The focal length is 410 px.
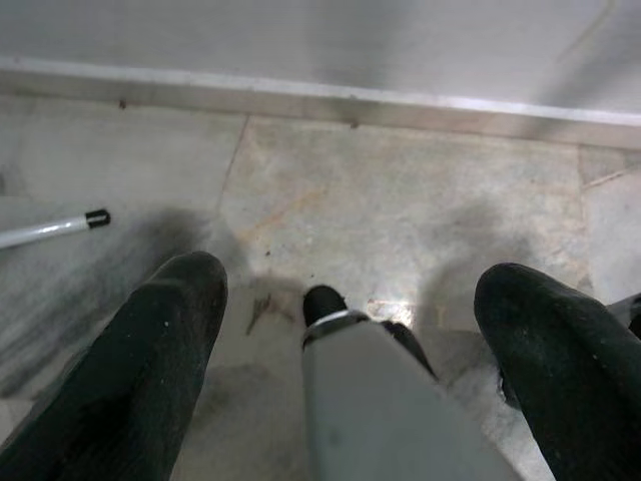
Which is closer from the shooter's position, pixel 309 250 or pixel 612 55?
pixel 612 55

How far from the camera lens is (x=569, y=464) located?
0.069m

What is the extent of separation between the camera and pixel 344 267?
0.662m

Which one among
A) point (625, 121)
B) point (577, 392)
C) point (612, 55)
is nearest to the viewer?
point (577, 392)

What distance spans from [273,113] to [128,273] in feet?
1.144

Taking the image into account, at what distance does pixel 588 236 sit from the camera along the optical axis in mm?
677

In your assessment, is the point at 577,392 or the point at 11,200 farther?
the point at 11,200

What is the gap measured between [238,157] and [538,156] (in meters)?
0.506

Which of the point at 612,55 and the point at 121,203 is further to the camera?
the point at 121,203

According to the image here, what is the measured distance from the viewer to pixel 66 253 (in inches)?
25.17

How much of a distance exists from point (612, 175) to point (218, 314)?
0.796m

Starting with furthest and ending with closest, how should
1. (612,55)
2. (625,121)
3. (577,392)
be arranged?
(625,121)
(612,55)
(577,392)

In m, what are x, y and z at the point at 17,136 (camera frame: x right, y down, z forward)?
(-0.495, -0.166, 0.656)

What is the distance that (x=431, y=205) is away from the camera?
0.677 metres

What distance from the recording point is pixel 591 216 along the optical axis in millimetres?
681

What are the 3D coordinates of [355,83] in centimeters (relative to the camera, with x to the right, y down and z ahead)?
(4.4, -22.0, 57.8)

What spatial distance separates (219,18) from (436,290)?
491 millimetres

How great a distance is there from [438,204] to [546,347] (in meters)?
0.625

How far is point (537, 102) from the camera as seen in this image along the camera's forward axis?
587 millimetres

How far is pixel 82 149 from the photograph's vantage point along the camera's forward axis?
656 mm

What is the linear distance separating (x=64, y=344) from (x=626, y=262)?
36.12 inches

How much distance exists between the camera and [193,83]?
0.603 meters

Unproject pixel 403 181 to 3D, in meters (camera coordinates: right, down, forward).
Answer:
(0.132, -0.095, 0.680)
